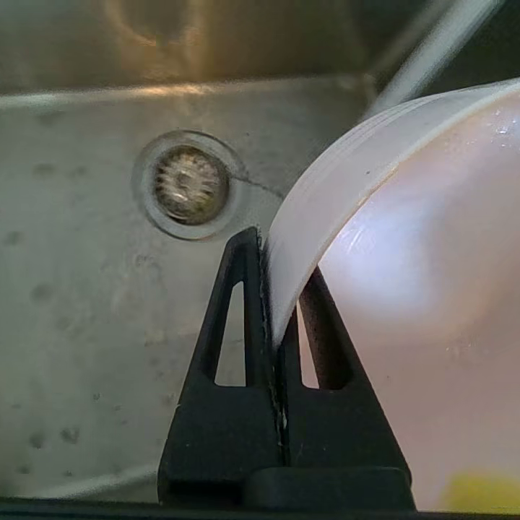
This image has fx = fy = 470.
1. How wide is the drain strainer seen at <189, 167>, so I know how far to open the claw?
Approx. 4.5 in.
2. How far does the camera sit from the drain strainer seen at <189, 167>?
Approx. 19.4 in.
